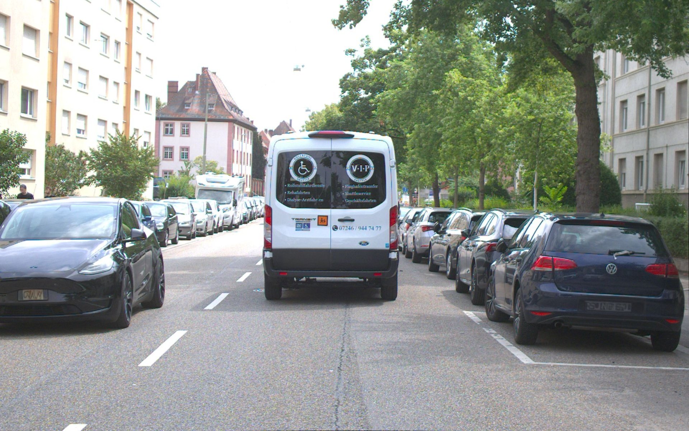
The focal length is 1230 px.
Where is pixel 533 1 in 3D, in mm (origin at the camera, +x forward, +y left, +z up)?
(31191, -4848, 5288)

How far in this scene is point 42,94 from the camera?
56.9 meters

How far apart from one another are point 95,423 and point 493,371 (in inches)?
166

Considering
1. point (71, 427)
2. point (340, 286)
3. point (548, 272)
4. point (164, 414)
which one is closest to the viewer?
point (71, 427)

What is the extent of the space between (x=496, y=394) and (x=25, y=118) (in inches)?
1836

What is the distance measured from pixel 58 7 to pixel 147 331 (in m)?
46.2

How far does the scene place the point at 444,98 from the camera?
58.6m

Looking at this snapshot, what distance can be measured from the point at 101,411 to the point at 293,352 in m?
3.65

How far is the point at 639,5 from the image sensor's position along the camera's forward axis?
17452mm

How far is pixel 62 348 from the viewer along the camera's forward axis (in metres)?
12.8

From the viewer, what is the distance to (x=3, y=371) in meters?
11.1

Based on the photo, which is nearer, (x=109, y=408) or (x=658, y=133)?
(x=109, y=408)

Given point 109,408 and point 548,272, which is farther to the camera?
point 548,272

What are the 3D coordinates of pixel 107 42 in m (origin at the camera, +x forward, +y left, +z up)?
(77.11, 14.74, 10.50)

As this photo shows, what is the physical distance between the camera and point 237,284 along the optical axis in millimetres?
21906

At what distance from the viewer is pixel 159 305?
1798 centimetres

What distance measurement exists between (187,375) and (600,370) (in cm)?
391

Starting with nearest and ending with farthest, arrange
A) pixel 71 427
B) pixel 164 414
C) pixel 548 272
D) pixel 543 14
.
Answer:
pixel 71 427 < pixel 164 414 < pixel 548 272 < pixel 543 14

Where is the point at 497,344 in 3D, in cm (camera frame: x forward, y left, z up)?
(1336, -169, -144)

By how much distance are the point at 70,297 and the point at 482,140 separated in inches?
1642

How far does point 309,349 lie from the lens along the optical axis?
12596 mm

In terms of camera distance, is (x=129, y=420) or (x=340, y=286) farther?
(x=340, y=286)

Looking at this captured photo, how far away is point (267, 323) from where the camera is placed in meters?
15.2
